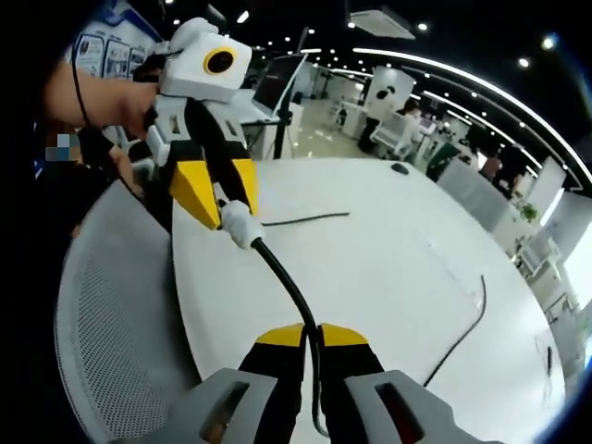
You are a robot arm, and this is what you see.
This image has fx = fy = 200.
Input: The gland — how wide is it in reality?
Output: I'd estimate 1.8 cm.
Input: Tell me how far into the scene the gland sits, measured from the camera.
Output: 11.1 cm.
